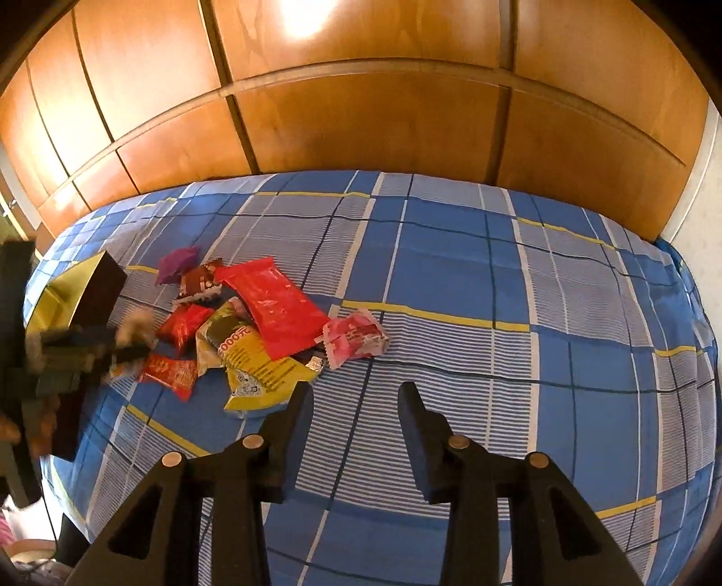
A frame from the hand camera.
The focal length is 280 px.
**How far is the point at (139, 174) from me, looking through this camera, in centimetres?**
43.6 cm or so.

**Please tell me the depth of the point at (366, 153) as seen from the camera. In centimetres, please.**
Roughly 35.3 cm.

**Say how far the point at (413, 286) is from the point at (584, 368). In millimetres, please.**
About 172 mm apart.

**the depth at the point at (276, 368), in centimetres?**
Roughly 18.1 cm.

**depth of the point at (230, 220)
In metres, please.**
It's about 0.320 m away.

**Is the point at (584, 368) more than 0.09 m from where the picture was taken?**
Yes

